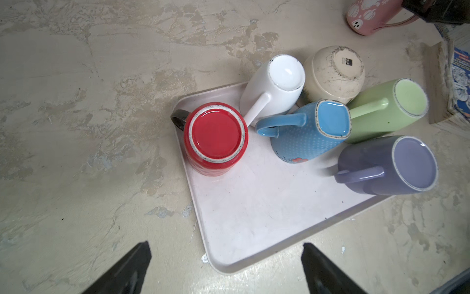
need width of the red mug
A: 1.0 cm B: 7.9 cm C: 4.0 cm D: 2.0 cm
B: 7.9 cm
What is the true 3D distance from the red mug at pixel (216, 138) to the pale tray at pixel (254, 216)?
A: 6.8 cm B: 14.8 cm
B: 14.8 cm
